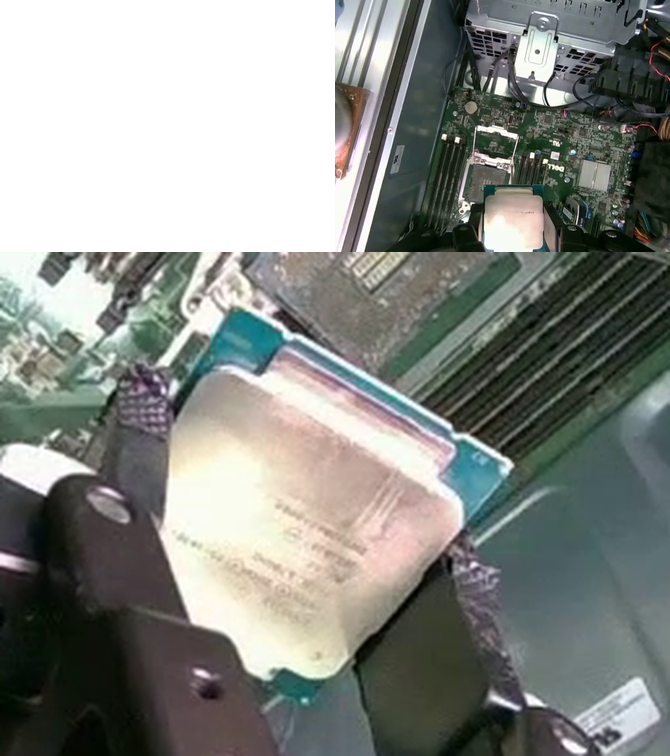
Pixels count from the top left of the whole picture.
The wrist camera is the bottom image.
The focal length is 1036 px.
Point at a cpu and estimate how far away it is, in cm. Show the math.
Pixel: (315, 476)
Opposite edges: (170, 435), (415, 588)
Size in pixels = √((415 - 170)² + (588 - 435)²) = 289 px
Real size ≈ 4.2 cm
Distance from the camera = focal length · real size / size in pixels = 1036 · 4.2 / 289 = 15.1 cm
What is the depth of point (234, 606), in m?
0.15
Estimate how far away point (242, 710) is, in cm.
8.5
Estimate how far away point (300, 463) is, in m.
0.14
